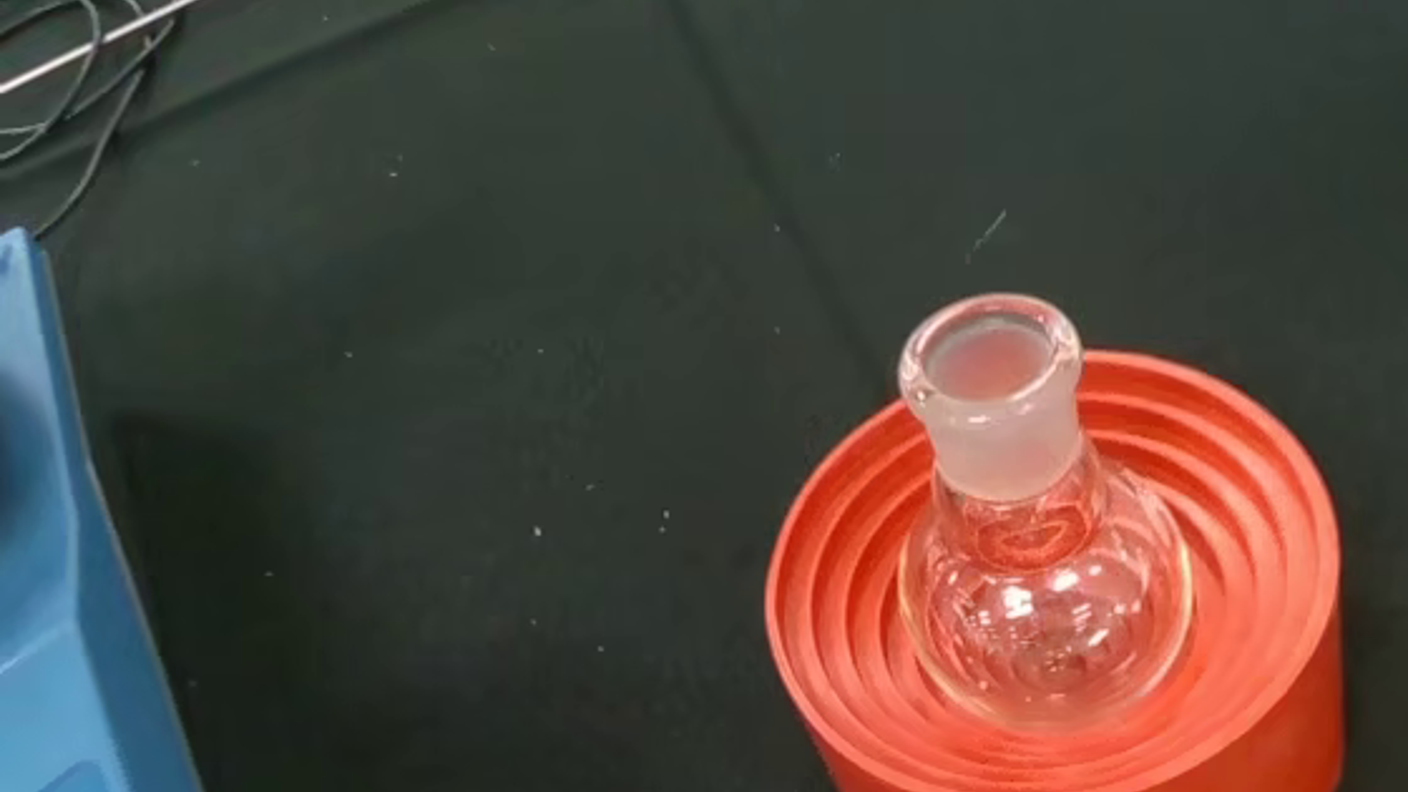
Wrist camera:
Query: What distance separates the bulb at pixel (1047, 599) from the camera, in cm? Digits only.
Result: 24.5
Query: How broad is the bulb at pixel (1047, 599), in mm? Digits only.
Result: 41
